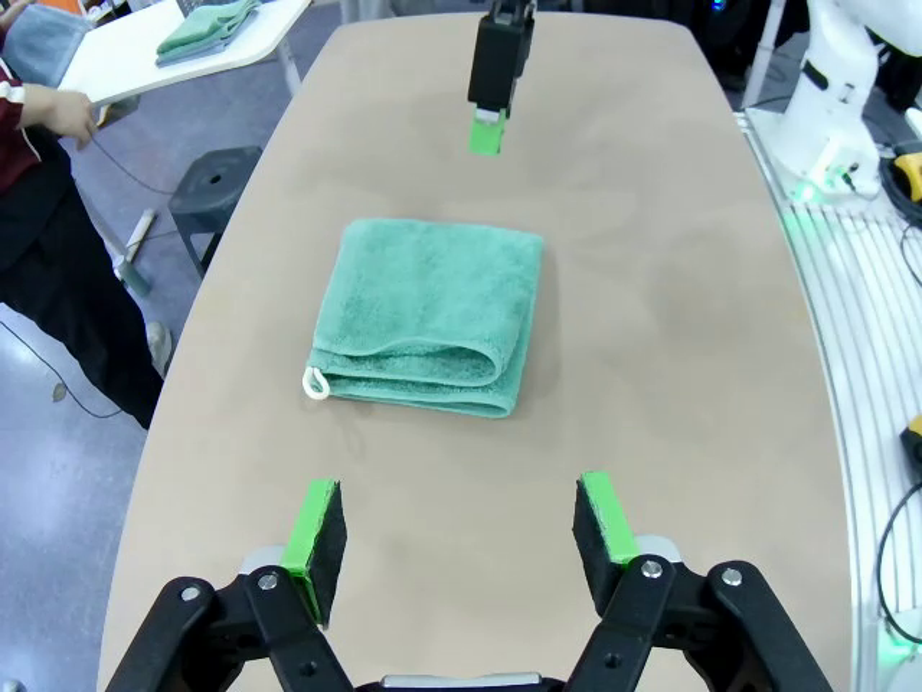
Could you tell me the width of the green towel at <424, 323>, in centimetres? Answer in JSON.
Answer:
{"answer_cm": 17.7}
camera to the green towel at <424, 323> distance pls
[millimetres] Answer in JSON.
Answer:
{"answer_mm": 429}
